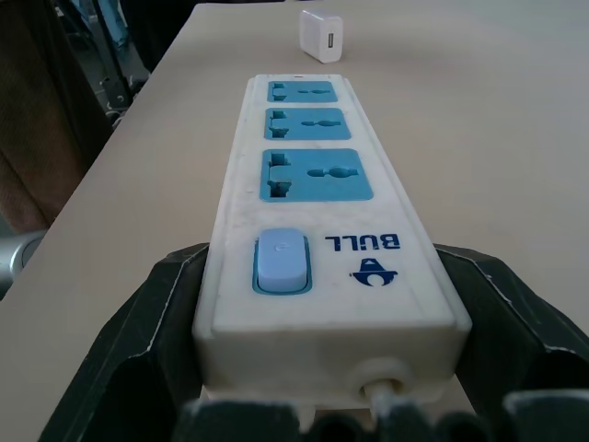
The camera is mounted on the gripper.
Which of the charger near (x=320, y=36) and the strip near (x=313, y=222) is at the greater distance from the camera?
charger
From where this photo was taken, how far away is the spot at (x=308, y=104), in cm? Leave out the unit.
16.6
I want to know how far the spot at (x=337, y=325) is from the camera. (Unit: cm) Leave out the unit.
6.9
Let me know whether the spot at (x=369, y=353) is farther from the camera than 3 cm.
Yes.
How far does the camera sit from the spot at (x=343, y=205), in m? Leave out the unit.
0.100
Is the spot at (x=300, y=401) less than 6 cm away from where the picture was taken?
No.
